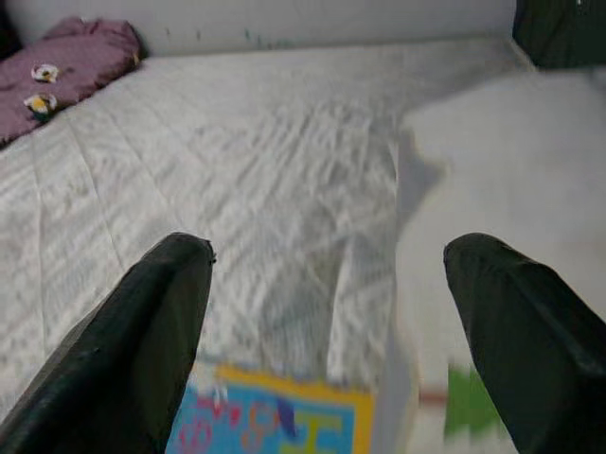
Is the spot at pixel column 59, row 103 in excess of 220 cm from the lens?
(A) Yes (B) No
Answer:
B
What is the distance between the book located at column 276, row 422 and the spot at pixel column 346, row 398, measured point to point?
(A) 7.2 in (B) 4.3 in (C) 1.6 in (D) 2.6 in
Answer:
D
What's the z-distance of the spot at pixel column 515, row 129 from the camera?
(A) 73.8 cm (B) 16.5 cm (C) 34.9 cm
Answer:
C
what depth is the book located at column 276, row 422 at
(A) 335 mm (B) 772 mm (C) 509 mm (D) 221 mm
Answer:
A
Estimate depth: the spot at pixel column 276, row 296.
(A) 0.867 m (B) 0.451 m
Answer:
B
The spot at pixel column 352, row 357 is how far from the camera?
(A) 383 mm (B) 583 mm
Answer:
A
